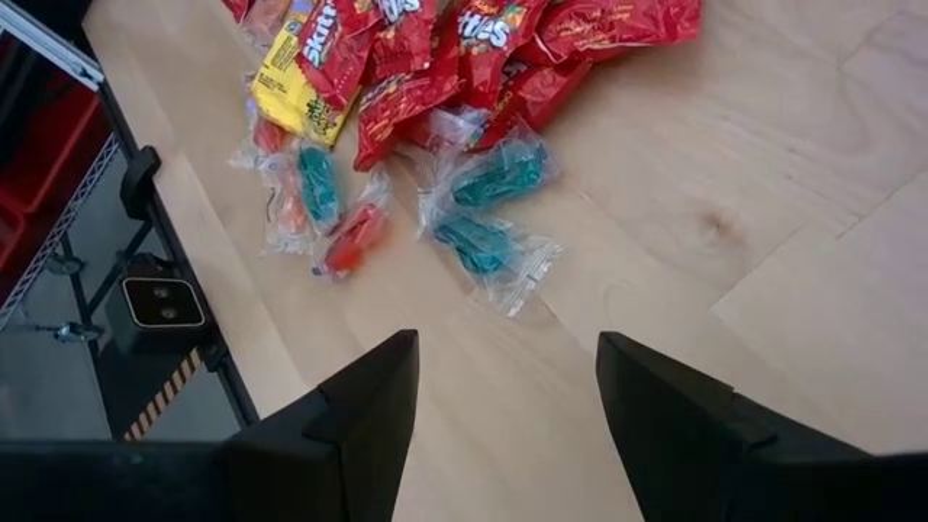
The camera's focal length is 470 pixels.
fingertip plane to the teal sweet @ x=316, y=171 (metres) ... 0.18
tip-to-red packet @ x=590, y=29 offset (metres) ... right: 0.04, up: 0.08 and forward: 0.13
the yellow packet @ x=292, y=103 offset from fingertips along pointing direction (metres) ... 0.22
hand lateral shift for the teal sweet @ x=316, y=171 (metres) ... left: 0.10
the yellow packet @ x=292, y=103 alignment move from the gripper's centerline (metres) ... left: 0.12 and up: 0.05
